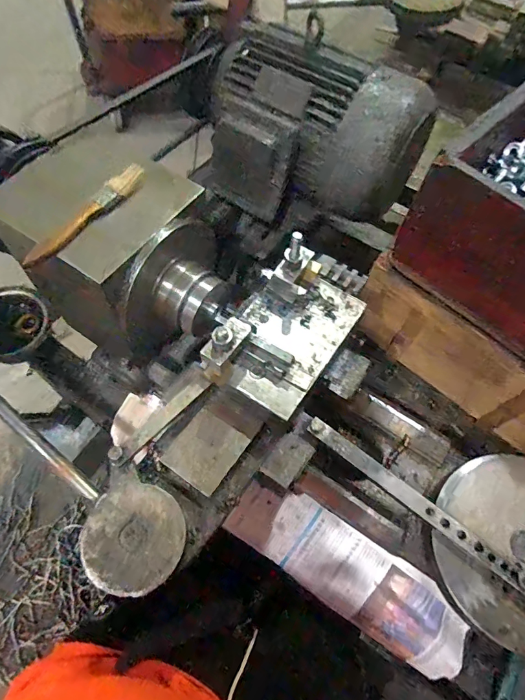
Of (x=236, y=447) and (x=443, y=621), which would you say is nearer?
(x=236, y=447)

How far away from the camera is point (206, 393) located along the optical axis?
0.458 meters

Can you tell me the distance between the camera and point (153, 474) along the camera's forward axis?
0.439 meters

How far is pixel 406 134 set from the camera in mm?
564

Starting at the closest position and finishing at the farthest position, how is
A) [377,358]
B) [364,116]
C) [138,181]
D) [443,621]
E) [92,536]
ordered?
[92,536], [138,181], [443,621], [364,116], [377,358]

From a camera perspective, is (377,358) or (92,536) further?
(377,358)

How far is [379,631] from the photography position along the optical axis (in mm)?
504

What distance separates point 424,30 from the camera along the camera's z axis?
3.494 feet

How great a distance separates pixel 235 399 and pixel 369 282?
27.5cm

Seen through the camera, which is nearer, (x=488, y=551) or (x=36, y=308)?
(x=488, y=551)

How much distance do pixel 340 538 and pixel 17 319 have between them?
0.590 meters

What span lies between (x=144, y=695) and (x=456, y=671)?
1.189ft

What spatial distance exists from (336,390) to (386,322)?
17.5cm

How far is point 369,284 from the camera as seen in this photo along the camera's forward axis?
0.602 metres

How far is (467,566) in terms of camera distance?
1.348ft

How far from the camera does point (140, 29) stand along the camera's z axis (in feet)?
6.363

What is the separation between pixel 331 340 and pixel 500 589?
300 mm

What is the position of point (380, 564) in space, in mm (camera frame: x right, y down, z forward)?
(146, 266, 504)

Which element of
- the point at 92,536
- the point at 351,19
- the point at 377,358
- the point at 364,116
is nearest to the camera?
the point at 92,536

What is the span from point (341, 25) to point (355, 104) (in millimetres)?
984

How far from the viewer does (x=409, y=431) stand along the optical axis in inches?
19.85

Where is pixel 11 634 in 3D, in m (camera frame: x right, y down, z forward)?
(-0.667, 0.756, 1.047)

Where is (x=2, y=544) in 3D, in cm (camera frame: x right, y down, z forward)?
(-78.0, 58.1, 119.1)
